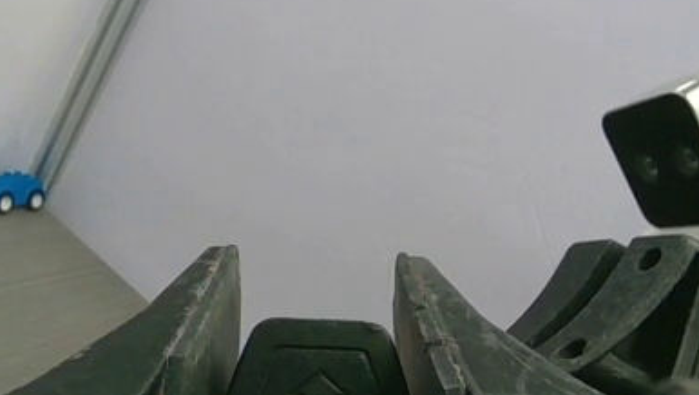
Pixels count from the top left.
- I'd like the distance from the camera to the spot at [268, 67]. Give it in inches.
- It's roughly 34.8 inches from the lens.
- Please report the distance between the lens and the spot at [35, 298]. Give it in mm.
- The camera is 823 millimetres from the spot at [35, 298].
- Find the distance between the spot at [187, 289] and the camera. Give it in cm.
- 12.4 centimetres or so.
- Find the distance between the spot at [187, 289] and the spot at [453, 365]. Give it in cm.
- Best guess: 4.9 centimetres.
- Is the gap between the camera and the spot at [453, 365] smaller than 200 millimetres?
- yes
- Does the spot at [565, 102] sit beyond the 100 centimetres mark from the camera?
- no
